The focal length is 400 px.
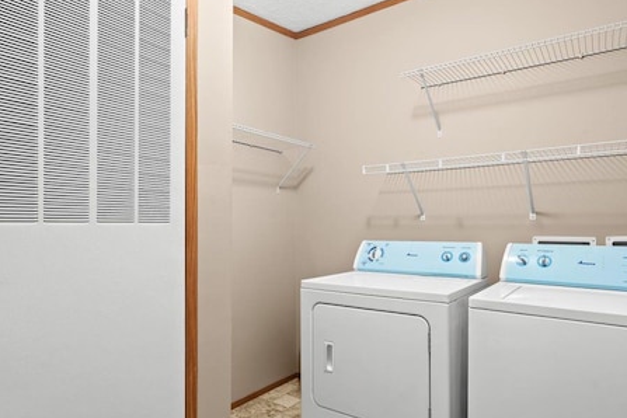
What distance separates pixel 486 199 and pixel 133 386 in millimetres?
1967

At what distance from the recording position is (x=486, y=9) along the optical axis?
2304 millimetres

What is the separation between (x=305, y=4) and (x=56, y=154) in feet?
7.37

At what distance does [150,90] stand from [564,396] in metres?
1.60

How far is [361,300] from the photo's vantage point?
6.03ft

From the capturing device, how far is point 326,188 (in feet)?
9.81

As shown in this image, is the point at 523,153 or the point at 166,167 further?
the point at 523,153

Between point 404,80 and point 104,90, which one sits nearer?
point 104,90

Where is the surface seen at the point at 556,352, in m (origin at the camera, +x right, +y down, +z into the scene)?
(0.81, 0.48, 1.30)

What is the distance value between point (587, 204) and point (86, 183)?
2155mm

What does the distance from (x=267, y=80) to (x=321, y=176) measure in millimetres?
788

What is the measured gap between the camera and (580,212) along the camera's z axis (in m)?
1.99

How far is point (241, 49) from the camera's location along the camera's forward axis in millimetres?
2778

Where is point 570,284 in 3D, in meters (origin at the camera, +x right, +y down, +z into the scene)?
(1.09, 0.32, 1.67)

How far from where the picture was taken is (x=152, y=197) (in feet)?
3.87

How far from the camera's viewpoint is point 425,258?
2.19 metres

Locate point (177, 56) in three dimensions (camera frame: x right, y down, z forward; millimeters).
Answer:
(-412, -460, 1260)

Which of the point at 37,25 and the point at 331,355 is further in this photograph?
the point at 331,355

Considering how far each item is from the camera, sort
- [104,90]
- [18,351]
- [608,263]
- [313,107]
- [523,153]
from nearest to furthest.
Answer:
[18,351]
[104,90]
[608,263]
[523,153]
[313,107]

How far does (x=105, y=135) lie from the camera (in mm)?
1080

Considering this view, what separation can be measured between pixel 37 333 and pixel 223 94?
35.3 inches

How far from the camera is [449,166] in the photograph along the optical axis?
225 centimetres

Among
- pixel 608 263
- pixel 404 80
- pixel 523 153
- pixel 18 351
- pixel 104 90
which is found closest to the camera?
pixel 18 351
